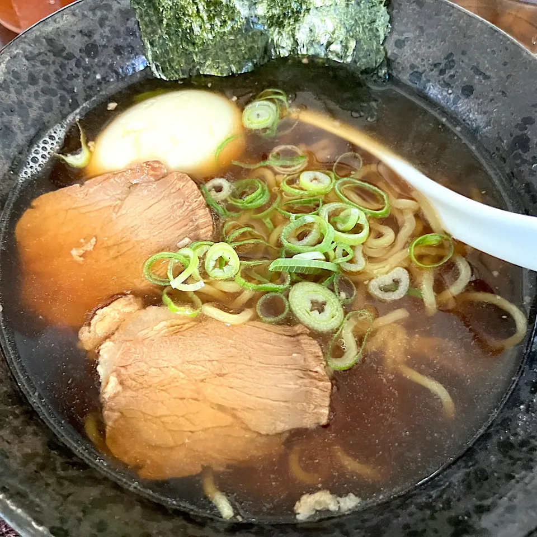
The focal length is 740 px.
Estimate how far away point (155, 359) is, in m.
0.229
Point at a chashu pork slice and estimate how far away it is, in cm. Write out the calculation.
Location: (207, 391)
Opposite edges: (101, 398), (329, 383)
Span in pixels = √((329 - 101)² + (398 - 383)²) = 228 px
Actual span ≈ 7.0 cm
Depth = focal length × actual span / span in pixels = 740 × 7.0 / 228 = 22.7 cm
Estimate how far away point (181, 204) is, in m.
0.255
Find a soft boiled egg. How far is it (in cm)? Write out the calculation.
Location: (173, 134)
Opposite edges: (94, 146), (241, 124)
Span in pixels = √((241 - 94)² + (146 - 124)²) = 149 px
Actual span ≈ 5.4 cm
Depth = focal length × actual span / span in pixels = 740 × 5.4 / 149 = 26.8 cm
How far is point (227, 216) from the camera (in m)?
0.256
